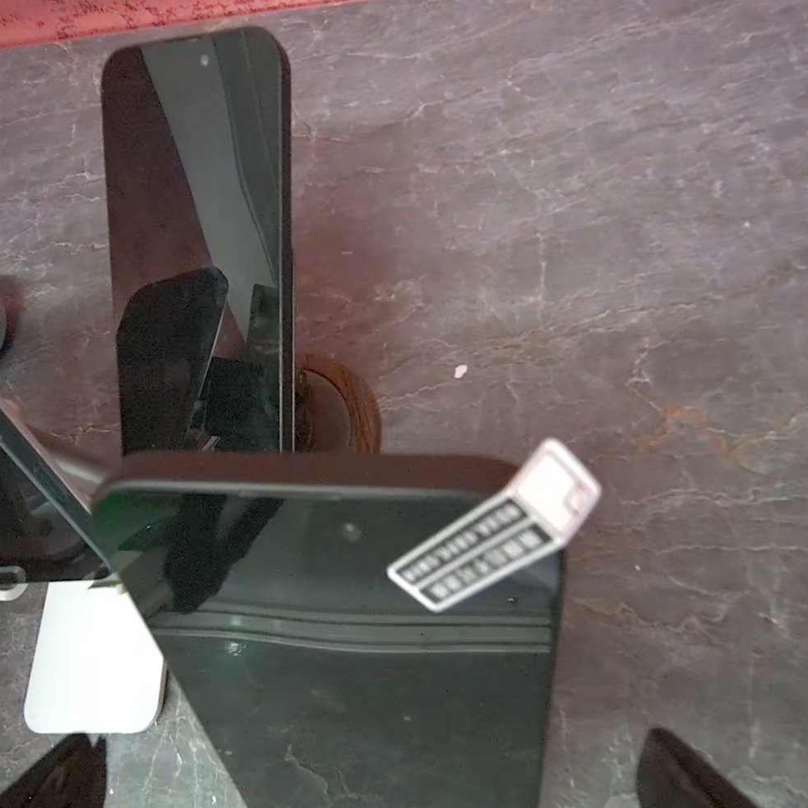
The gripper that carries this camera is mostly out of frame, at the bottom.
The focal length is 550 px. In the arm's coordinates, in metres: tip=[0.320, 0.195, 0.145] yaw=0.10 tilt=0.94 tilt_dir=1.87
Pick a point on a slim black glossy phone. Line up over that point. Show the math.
Slim black glossy phone: pixel (196, 96)
Spot straight below the gripper: (376, 761)
Error right in the picture ≈ -0.052 m
Error up in the picture ≈ 0.183 m
Picture right, in the arm's axes = (cos(yaw), sin(yaw)) = (cos(0.10), sin(0.10)) = (0.995, 0.100)
Picture up, in the arm's axes = (-sin(yaw), cos(yaw)) = (-0.100, 0.995)
Move = error right × picture right + error up × picture up = -0.052 × (0.995, 0.100) + 0.183 × (-0.100, 0.995) = (-0.070, 0.177) m
New position = tip + move = (0.320, 0.195) + (-0.070, 0.177) = (0.250, 0.372) m
Length of the move = √((-0.070)² + 0.177²) = 0.190 m
Already lined up (within 0.02 m)? 0.190 ≥ 0.02, so no
